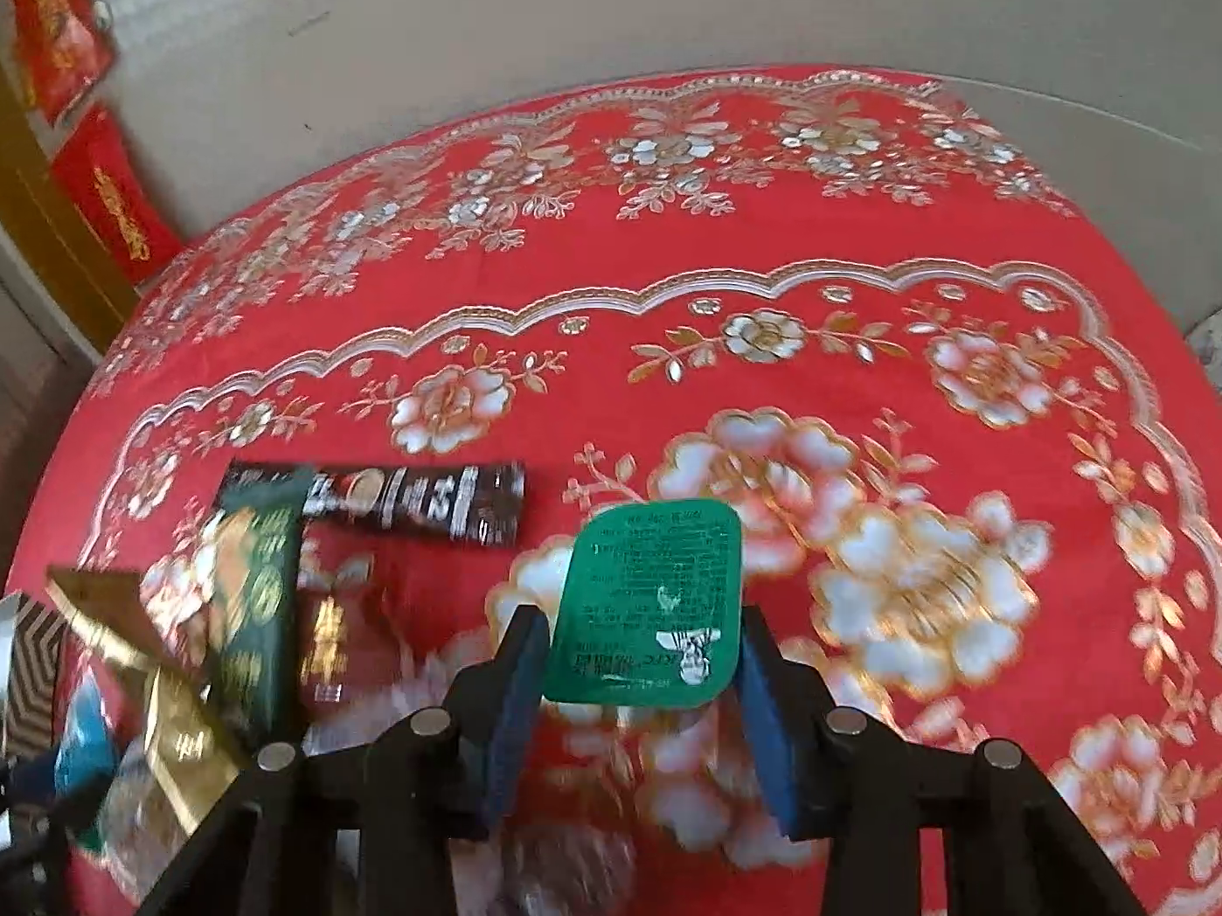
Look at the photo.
### If the small green packet near (650, 604) were packed so it is in the same image column as the green sachet near (247, 565), would that mean pushing it right?
No.

### A sideways reach starts at the small green packet near (650, 604) and ends at the green sachet near (247, 565). Which image direction is that, right or left?
Left.

